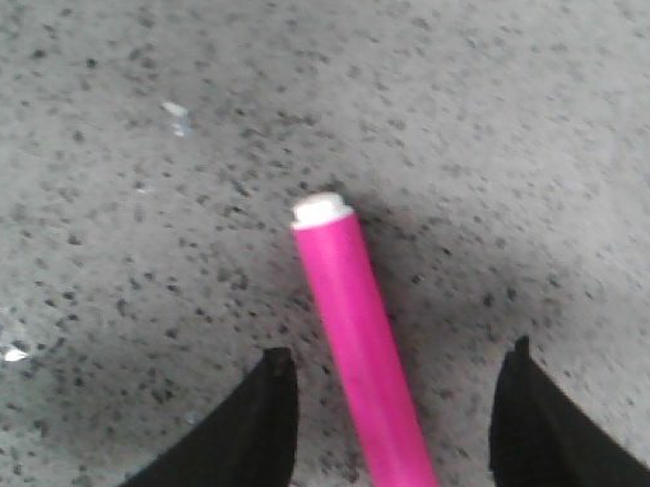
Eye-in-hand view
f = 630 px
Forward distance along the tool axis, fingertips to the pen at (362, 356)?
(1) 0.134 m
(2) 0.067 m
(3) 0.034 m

(3)

